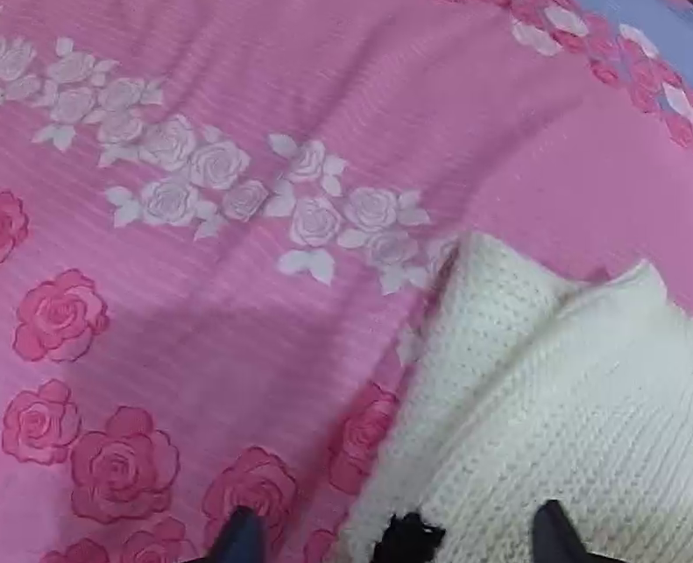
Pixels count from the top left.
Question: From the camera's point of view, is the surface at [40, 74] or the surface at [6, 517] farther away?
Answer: surface at [40, 74]

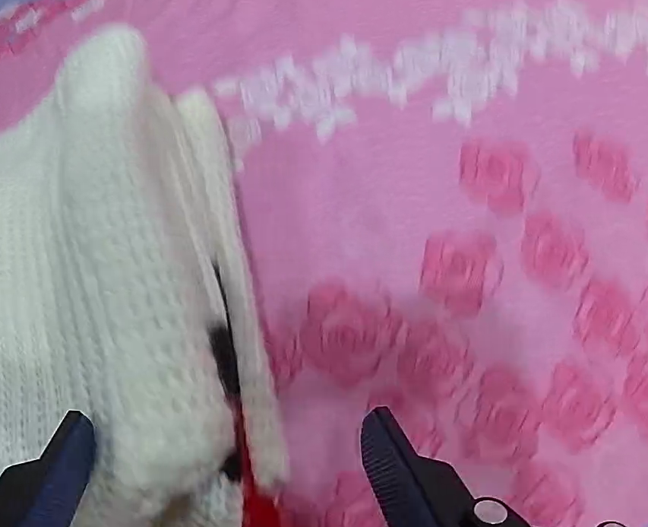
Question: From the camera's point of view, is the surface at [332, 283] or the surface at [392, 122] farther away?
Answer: surface at [392, 122]

